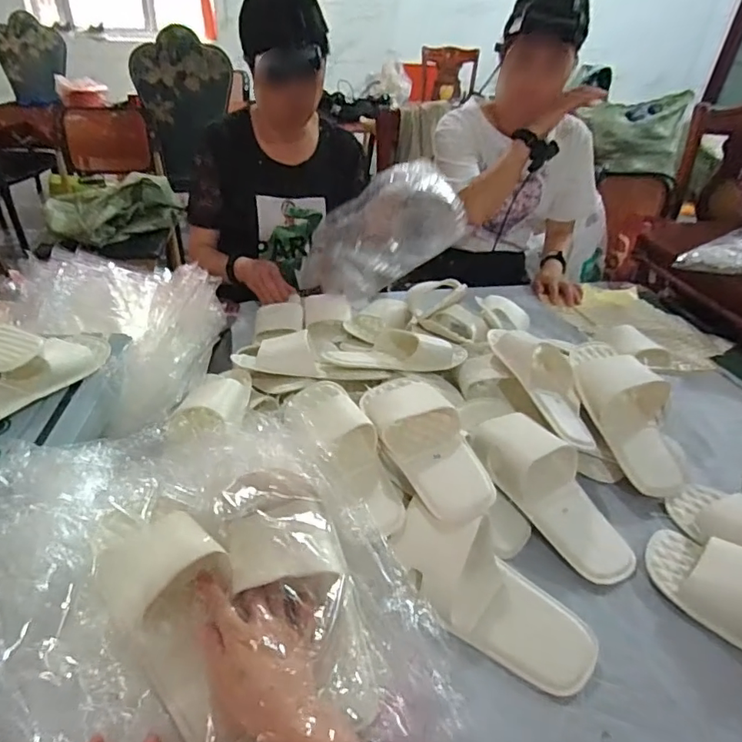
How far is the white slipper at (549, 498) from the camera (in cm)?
65.0
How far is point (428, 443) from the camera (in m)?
0.628
